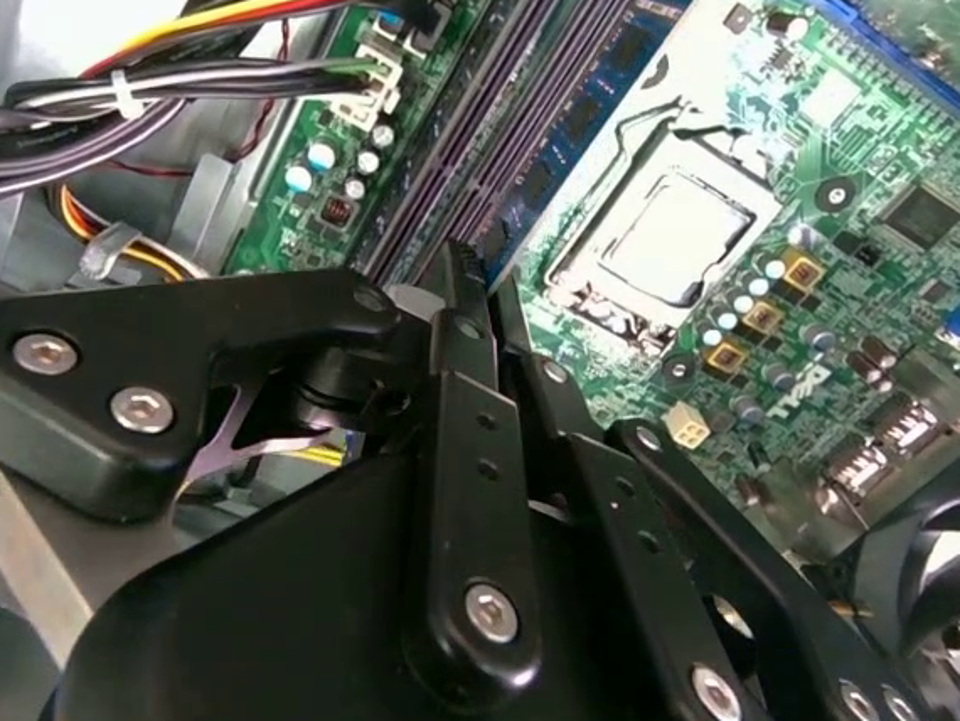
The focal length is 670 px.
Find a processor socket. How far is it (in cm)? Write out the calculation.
Pixel: (684, 213)
Edge pixels: (601, 324), (728, 155)
Apparent span = sqrt((728 - 601)**2 + (324 - 155)**2) = 211 px
True span ~ 6.4 cm
Depth = focal length * true span / apparent span = 670 * 6.4 / 211 = 20.3 cm
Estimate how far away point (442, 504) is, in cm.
7.6
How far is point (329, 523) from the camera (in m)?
0.08
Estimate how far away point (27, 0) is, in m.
0.20
